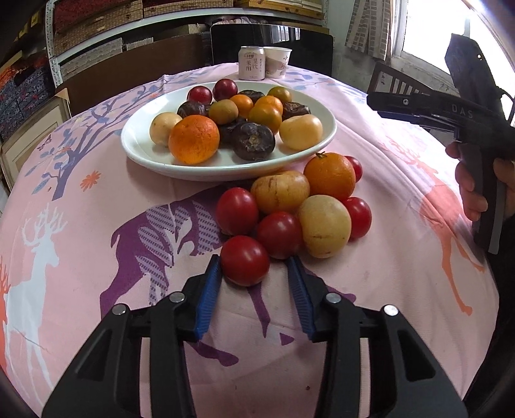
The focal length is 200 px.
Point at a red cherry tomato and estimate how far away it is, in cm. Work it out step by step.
Pixel: (244, 258)
Edge pixels: (221, 249), (266, 272)
Size in pixels = √((266 − 221)² + (272 − 249)²) = 51 px
True size ≈ 3.0 cm
Depth = focal length × true size ÷ size in pixels = 200 × 3.0 ÷ 51 = 11.8 cm
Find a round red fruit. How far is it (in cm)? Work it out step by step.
Pixel: (237, 213)
Edge pixels: (215, 211), (258, 211)
Size in pixels = 258 − 215 = 43 px
True size ≈ 2.7 cm
Depth = focal length × true size ÷ size in pixels = 200 × 2.7 ÷ 43 = 12.6 cm
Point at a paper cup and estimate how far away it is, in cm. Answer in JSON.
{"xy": [276, 57], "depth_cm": 36.8}
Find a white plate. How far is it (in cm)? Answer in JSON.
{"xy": [133, 129], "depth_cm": 18.7}
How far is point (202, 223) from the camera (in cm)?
14.8
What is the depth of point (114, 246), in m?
0.130
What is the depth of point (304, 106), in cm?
23.1
